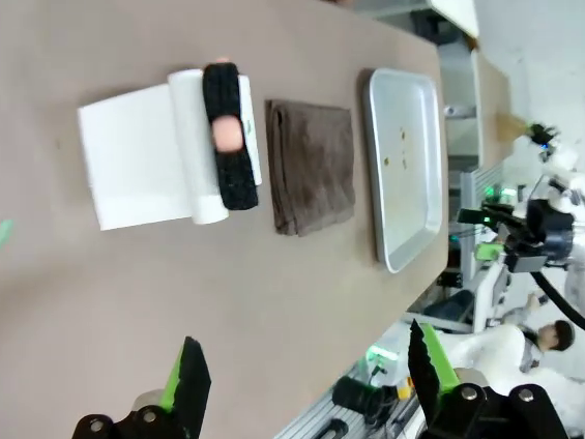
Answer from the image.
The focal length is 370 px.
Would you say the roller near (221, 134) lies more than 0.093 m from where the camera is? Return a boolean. True
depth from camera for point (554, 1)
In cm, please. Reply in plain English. The range from the camera to point (554, 1) is 247.4 cm.
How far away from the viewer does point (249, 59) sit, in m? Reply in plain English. Point (249, 59) has a depth from the camera of 0.393 m.
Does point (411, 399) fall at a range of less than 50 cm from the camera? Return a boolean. False
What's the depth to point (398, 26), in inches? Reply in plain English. The depth of point (398, 26) is 107.4 in.
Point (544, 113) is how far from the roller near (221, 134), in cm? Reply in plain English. distance from the roller near (221, 134) to point (544, 113) is roughly 370.9 cm
